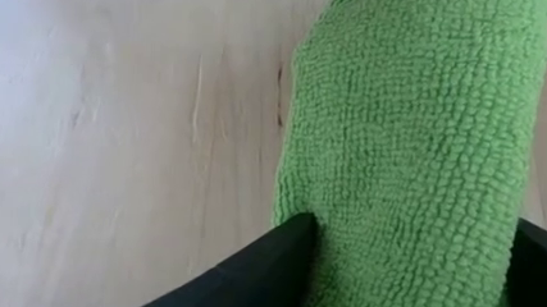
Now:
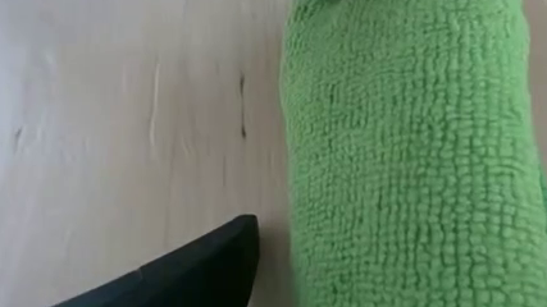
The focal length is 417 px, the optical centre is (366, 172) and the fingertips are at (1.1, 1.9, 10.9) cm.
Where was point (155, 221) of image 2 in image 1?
[194, 206]
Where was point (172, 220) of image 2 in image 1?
[209, 205]
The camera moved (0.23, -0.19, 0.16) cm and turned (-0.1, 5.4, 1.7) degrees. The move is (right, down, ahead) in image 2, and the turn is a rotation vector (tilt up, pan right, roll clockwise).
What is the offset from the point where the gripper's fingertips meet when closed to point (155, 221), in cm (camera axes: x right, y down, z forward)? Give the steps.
In image 1: (194, 206)
Lens distortion: small
Without the rotation = (194, 206) rotated by (0.1, -5.4, -1.7) degrees = (147, 213)
Shift in x = 147 − 155 = -8 px, too small to triangulate
Estimated depth ≈ 10.5 cm
Right of the camera = (x − centre x) × depth ÷ focal length = (155 − 366) × 10.5 ÷ 417 = -5.3 cm
Down from the camera = (y − centre y) × depth ÷ focal length = (221 − 172) × 10.5 ÷ 417 = 1.2 cm
Offset = (right, down, depth) − fingertips = (-5.3, 1.2, 10.5) − (1.1, 1.9, 10.9) = (-6.4, -0.7, -0.4) cm
Would the fingertips close on that exact spot? no
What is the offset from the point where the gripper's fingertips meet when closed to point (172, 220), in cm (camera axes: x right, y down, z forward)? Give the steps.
In image 1: (209, 205)
Lens distortion: too large to triangulate
Estimated depth ≈ 10.5 cm
Right of the camera = (x − centre x) × depth ÷ focal length = (172 − 366) × 10.5 ÷ 417 = -4.9 cm
Down from the camera = (y − centre y) × depth ÷ focal length = (220 − 172) × 10.5 ÷ 417 = 1.2 cm
Offset = (right, down, depth) − fingertips = (-4.9, 1.2, 10.5) − (1.1, 1.9, 10.9) = (-6.0, -0.7, -0.4) cm
Would the fingertips close on that exact spot? no
